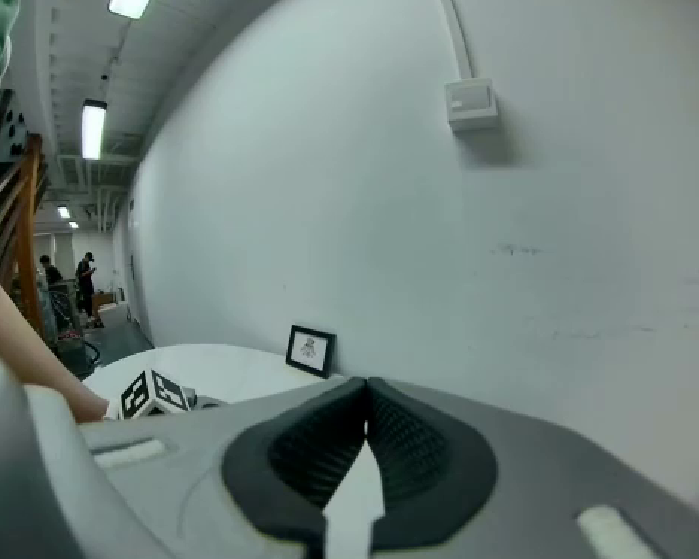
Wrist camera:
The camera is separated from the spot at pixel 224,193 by 31 inches.
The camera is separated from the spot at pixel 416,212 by 16 inches.
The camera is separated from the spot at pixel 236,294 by 32 inches.
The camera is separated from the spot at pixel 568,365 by 11 inches.
